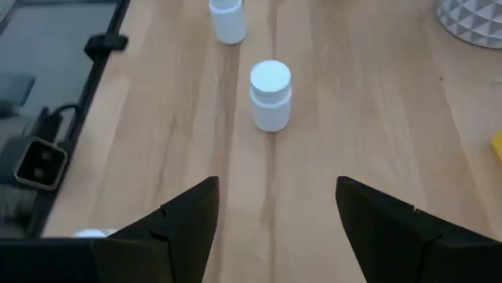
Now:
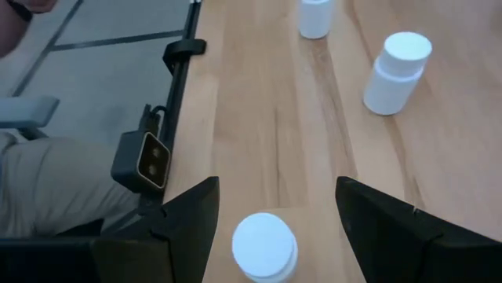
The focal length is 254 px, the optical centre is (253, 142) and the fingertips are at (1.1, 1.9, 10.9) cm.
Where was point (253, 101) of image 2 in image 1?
[156, 107]
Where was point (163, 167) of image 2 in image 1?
[56, 168]
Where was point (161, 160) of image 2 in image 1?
[54, 162]
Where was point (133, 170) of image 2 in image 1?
[10, 175]
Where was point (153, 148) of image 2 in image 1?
[41, 152]
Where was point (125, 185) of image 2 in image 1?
[15, 185]
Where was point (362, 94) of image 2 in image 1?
[252, 111]
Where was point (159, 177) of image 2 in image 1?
[49, 178]
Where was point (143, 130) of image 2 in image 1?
[31, 137]
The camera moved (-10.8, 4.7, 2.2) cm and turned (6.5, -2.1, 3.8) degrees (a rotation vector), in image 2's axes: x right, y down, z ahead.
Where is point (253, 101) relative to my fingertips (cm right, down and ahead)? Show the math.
In image 1: (156, 107)
Lens distortion: small
With the camera's turn undone = (156, 107) rotated by (-6.5, 2.1, -3.8) degrees = (166, 142)
Parallax in x = 166 - 253 = -87 px
Pixels from centre = 166 - 253 = -87 px
Depth = (focal length * move right - pixels from centre * move ahead) / parallax = (254 * (-10.8) - (-87) * 2.2) / (-87) = (-2743.2 - (-191.4)) / (-87) = -2551.8 / (-87) = 29.3 cm
Right of the camera = (x - centre x) * depth / focal length = (253 - 253) * 29.3 / 254 = 0.0 cm
Down from the camera = (y - centre y) * depth / focal length = (101 - 142) * 29.3 / 254 = -4.7 cm
Offset = (right, down, depth) - fingertips = (0.0, -4.7, 29.3) - (1.1, 1.9, 10.9) = (-1.1, -6.6, 18.4) cm
Between the fingers? no
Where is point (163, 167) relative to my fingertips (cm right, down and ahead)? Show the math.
In image 1: (56, 168)
Lens distortion: small
With the camera's turn undone = (56, 168) rotated by (-6.5, 2.1, -3.8) degrees = (70, 209)
Parallax in x = 70 - 163 = -93 px
Pixels from centre = 70 - 253 = -183 px
Depth = (focal length * move right - pixels from centre * move ahead) / parallax = (254 * (-10.8) - (-183) * 2.2) / (-93) = (-2743.2 - (-402.6)) / (-93) = -2340.6 / (-93) = 25.2 cm
Right of the camera = (x - centre x) * depth / focal length = (163 - 253) * 25.2 / 254 = -8.9 cm
Down from the camera = (y - centre y) * depth / focal length = (167 - 142) * 25.2 / 254 = 2.5 cm
Offset = (right, down, depth) - fingertips = (-8.9, 2.5, 25.2) - (1.1, 1.9, 10.9) = (-10.0, 0.6, 14.3) cm
Between the fingers? no
